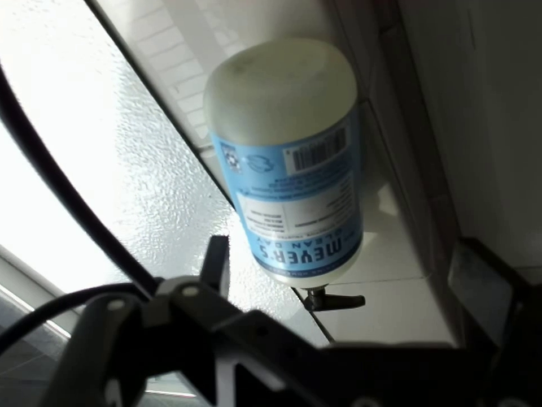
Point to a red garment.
Red garment not visible.
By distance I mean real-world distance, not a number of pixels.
What's the straight distance from point [56, 155] over to point [38, 26]?
0.099 m.
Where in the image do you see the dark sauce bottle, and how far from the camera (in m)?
Not in the image.
How far is point [280, 90] away from point [269, 176]?
0.034 m.
What distance is the pump bottle from the camera at?
0.169 m.
